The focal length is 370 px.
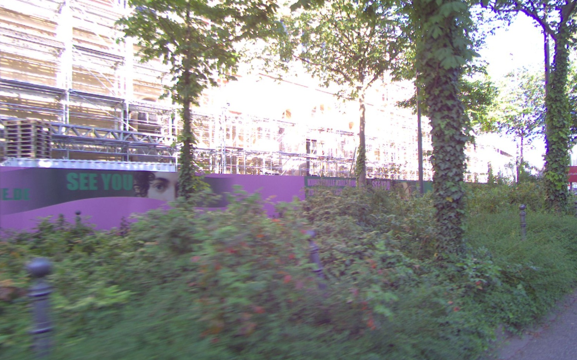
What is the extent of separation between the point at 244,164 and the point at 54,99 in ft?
31.9

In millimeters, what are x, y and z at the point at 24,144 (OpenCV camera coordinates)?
(-9356, -1231, 13243)

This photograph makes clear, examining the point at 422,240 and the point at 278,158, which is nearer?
the point at 422,240

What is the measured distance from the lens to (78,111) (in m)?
18.9

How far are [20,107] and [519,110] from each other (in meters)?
27.3

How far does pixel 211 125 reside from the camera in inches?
947

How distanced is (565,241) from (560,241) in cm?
8

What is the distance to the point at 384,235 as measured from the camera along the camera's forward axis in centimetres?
728

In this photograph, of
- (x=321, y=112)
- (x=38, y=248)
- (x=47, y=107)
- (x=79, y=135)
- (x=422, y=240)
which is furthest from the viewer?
(x=321, y=112)

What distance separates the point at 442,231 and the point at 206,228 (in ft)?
9.97

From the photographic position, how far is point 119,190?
8569 mm

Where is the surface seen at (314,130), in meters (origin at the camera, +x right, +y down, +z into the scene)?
(2.11, -3.83, 29.57)

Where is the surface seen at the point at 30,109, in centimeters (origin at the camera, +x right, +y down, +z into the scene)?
(-1099, -289, 1590)

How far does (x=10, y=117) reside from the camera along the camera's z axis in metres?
14.4

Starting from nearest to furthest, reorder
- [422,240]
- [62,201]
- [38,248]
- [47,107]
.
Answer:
[38,248] → [422,240] → [62,201] → [47,107]

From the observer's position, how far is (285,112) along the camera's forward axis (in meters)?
25.4

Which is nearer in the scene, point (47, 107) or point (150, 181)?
point (150, 181)

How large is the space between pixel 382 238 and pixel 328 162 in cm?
2043

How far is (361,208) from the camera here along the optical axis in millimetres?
7529

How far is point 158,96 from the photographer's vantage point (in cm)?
877

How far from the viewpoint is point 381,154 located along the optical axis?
30.6m

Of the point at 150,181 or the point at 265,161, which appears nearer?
the point at 150,181

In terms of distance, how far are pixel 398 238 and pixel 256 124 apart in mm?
19045
